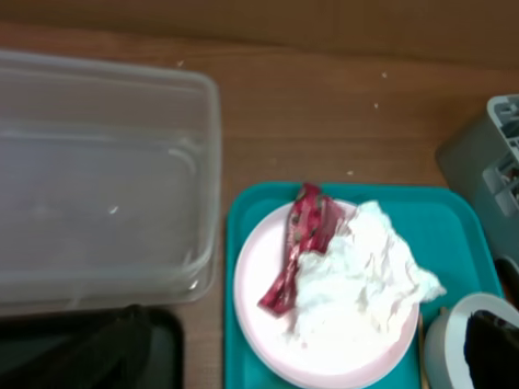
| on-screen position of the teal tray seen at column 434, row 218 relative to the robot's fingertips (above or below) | above |
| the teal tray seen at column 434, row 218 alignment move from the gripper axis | 15.2cm right and 14.2cm down |
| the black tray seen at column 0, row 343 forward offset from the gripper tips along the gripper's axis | 12.9cm |
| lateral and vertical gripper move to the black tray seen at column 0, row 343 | 24.5cm left and 15.4cm down |
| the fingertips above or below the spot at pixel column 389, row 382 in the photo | above |
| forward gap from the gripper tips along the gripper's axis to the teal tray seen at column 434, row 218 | 31.0cm |
